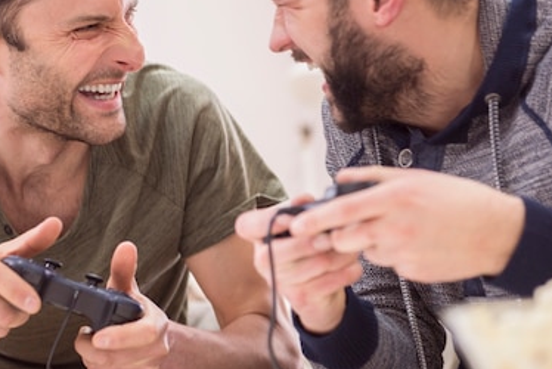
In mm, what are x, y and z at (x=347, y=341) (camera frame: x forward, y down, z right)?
(1301, 172, 78)

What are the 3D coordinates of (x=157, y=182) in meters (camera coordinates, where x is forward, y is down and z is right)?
(1.73, 0.00, -0.18)

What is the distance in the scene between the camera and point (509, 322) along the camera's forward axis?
0.65 metres

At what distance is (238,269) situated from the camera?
1714 millimetres

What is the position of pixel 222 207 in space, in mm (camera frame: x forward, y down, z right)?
(1725, 34, -79)

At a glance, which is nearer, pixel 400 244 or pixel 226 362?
pixel 400 244

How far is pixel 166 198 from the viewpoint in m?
1.72

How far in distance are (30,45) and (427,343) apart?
2.38 ft

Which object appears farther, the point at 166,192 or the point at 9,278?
the point at 166,192

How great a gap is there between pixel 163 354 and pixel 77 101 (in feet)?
1.57

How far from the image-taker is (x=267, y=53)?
11.6ft

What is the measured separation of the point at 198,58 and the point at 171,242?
184 cm

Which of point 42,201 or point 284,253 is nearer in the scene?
point 284,253

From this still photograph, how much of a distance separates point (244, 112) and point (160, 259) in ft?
5.98

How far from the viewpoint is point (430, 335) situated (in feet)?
4.85

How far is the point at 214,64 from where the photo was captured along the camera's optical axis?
138 inches

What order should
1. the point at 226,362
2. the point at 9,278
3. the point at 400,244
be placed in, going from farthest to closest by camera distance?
the point at 226,362
the point at 9,278
the point at 400,244

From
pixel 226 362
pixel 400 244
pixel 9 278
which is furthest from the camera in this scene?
pixel 226 362

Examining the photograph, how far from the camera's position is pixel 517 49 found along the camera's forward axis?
1.35m

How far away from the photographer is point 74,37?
67.5 inches

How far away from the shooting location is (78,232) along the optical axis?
1.69 meters

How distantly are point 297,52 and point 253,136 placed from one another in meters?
2.06

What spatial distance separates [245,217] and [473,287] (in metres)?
0.41
